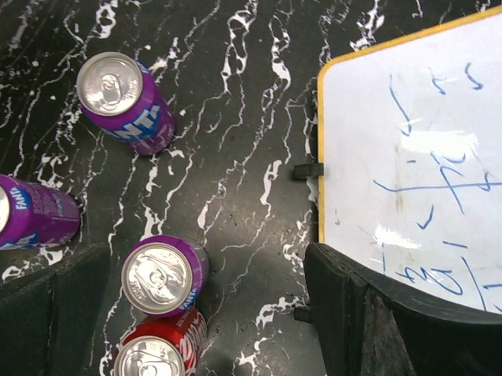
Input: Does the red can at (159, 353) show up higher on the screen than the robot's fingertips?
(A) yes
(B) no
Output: (B)
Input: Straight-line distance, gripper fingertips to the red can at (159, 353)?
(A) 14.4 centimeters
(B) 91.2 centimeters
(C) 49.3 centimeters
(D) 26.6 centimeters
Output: (A)
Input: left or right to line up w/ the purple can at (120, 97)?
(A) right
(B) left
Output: (B)
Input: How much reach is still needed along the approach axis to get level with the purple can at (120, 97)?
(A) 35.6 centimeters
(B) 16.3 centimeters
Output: (B)
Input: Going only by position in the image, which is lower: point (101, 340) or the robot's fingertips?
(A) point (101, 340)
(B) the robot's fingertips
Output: (A)
